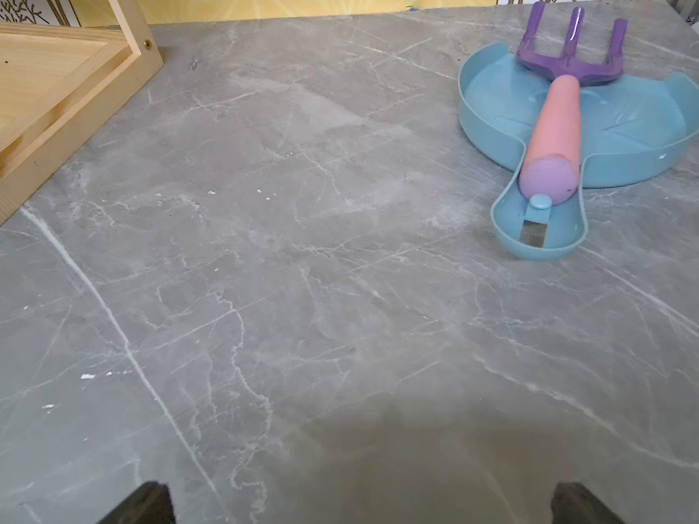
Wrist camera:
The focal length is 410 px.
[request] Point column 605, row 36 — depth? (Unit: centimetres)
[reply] 33.0 cm or so.
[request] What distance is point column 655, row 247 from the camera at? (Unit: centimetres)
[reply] Around 20.6 cm.
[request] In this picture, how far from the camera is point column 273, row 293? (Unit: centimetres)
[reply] Somewhere near 20.5 cm.
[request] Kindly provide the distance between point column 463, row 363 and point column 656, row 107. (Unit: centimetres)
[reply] Estimated: 22.2 cm.
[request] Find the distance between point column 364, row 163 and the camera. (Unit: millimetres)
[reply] I'd say 261 mm.
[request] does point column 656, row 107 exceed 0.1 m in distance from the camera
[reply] yes
